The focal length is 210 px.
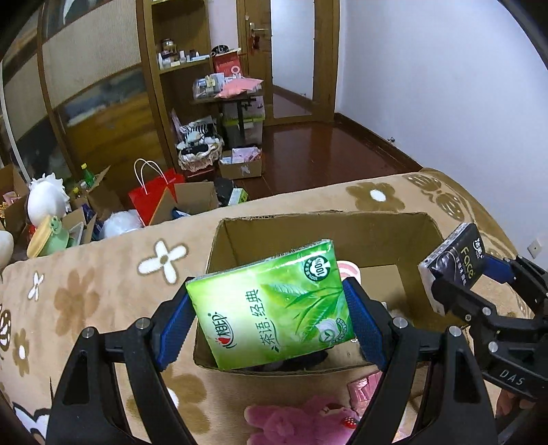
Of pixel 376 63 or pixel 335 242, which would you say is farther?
pixel 376 63

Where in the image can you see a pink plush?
(291, 424)

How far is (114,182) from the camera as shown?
1113 mm

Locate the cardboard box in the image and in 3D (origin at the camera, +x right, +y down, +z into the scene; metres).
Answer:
(386, 240), at (0.144, 0.020, 0.235)

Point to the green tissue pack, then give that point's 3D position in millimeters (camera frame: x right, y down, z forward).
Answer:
(274, 305), at (1, 35, 87)

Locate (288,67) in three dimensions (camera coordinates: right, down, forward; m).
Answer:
(0.148, -1.370, 1.487)

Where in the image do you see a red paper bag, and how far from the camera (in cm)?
(154, 198), 69.5 cm

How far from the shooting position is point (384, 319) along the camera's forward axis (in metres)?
0.071

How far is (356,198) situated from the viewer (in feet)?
1.244

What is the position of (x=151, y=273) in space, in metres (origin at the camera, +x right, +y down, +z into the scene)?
(-0.190, 0.079, 0.291)

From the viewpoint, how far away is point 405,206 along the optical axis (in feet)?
1.185

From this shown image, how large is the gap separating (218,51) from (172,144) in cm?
78.5

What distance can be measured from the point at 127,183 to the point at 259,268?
145.9cm

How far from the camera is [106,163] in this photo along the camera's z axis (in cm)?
101.5

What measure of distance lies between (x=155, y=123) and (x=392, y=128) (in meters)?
1.632

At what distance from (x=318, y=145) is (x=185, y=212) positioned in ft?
3.982

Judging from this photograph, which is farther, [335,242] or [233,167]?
[233,167]

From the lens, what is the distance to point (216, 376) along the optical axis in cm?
19.3

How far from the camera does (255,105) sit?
1.259 m

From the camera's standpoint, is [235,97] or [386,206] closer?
[386,206]

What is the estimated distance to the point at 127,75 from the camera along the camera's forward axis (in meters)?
0.746
